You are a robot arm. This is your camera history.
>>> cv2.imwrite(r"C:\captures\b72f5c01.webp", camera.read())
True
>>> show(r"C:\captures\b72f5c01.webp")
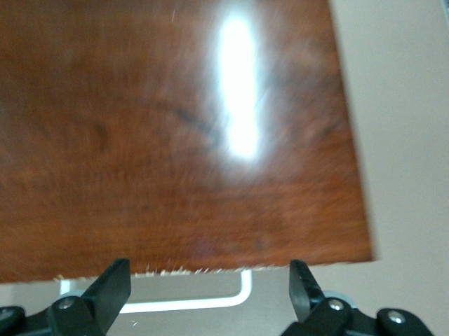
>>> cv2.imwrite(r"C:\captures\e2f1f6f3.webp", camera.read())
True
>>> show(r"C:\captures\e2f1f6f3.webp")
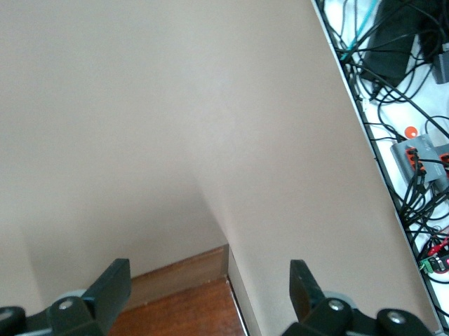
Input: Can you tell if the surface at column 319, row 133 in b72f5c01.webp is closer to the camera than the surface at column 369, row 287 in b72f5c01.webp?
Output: Yes.
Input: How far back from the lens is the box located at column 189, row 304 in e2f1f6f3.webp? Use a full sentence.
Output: Along the camera's viewing axis, the box located at column 189, row 304 in e2f1f6f3.webp is 35.1 centimetres out.
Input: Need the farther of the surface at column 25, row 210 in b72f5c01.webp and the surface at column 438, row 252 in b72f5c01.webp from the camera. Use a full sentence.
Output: Between the surface at column 438, row 252 in b72f5c01.webp and the surface at column 25, row 210 in b72f5c01.webp, the one that lies farther from the camera is the surface at column 438, row 252 in b72f5c01.webp.
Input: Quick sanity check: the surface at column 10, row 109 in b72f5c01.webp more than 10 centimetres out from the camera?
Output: Yes.
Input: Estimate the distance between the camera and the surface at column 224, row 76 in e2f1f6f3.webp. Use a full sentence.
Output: The camera depth at the surface at column 224, row 76 in e2f1f6f3.webp is 59.0 centimetres.
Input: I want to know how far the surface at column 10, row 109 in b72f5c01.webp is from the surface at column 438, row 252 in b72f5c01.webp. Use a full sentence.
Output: Taking depth into account, the surface at column 10, row 109 in b72f5c01.webp and the surface at column 438, row 252 in b72f5c01.webp are 56.2 centimetres apart.
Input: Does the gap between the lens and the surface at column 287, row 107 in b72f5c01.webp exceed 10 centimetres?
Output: Yes.
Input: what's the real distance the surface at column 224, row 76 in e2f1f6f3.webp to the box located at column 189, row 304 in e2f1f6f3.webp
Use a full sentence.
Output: The straight-line distance between the surface at column 224, row 76 in e2f1f6f3.webp and the box located at column 189, row 304 in e2f1f6f3.webp is 45.0 centimetres.
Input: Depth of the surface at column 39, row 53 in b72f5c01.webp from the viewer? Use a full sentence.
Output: The surface at column 39, row 53 in b72f5c01.webp is at a depth of 22.7 centimetres.
